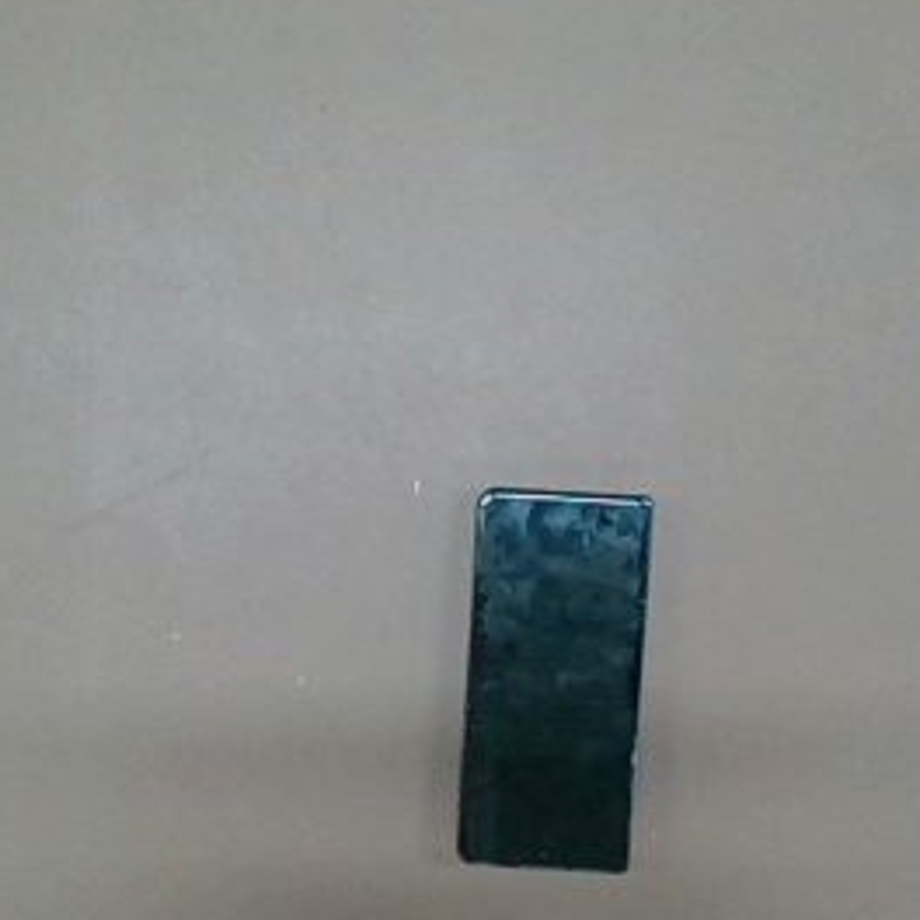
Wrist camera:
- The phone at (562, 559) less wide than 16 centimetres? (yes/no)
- yes
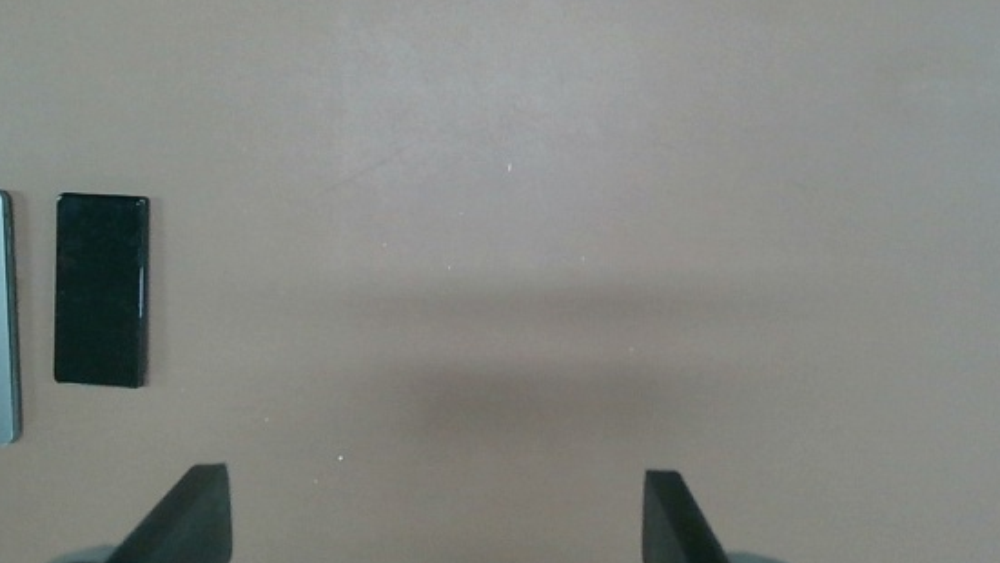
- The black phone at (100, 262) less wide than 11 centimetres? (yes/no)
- yes
